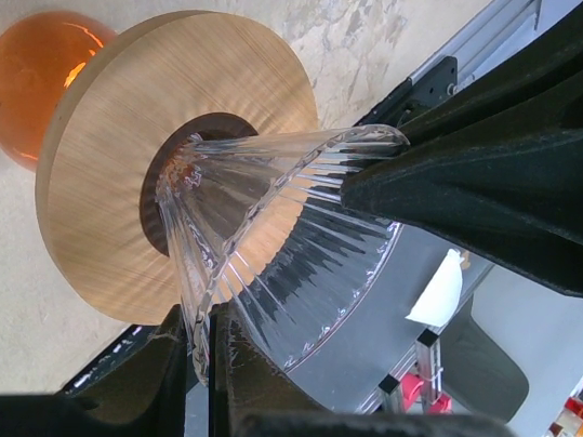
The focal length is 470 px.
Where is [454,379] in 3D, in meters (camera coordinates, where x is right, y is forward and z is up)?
(0.818, 2.442, -0.817)

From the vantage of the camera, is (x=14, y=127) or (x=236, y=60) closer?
(x=236, y=60)

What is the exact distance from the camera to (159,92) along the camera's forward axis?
14.4 cm

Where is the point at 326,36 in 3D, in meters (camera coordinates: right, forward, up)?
(0.027, 0.393, 0.150)

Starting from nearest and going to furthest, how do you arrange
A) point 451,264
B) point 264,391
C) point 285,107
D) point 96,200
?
point 264,391
point 96,200
point 285,107
point 451,264

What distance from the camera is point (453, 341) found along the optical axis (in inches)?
99.91

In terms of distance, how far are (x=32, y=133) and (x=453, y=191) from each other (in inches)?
8.48

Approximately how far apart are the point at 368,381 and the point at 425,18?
54.1cm

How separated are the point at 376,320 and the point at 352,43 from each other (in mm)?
407

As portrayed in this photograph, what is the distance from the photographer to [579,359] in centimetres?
235.8

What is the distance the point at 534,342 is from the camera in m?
2.472

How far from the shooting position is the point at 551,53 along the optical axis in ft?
0.392

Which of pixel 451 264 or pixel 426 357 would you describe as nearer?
pixel 451 264

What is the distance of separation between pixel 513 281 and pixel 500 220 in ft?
9.363

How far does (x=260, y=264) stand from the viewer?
0.177 m

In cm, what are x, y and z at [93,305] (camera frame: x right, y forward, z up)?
(-6.9, 15.5, -3.0)

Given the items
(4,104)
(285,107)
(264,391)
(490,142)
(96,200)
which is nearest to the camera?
(264,391)

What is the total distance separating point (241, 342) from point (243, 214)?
32 millimetres

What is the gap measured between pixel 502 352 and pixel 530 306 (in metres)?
0.323

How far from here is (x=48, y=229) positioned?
0.135 meters

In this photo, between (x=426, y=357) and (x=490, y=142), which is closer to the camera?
(x=490, y=142)

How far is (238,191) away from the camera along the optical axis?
12.8cm

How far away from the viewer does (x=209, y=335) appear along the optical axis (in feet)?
0.371
